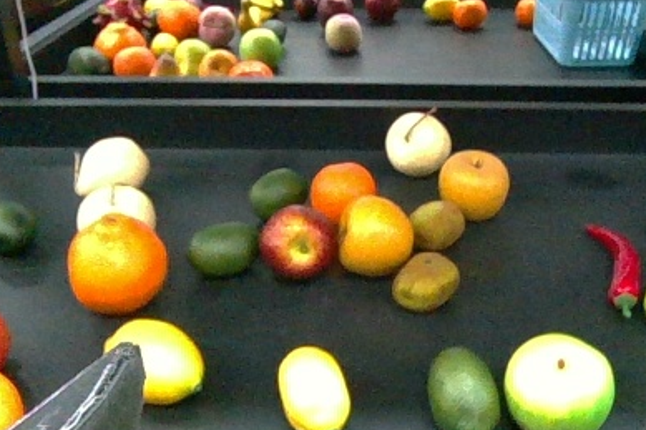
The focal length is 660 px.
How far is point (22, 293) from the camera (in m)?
0.725
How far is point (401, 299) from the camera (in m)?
0.698
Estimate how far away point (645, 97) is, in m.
1.150
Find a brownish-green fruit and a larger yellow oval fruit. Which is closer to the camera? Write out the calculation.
Brownish-green fruit: at (425, 283), depth: about 69.4 cm
Larger yellow oval fruit: at (314, 395), depth: about 55.9 cm
Compare the depths: 55.9 < 69.4
Closer to the camera: larger yellow oval fruit
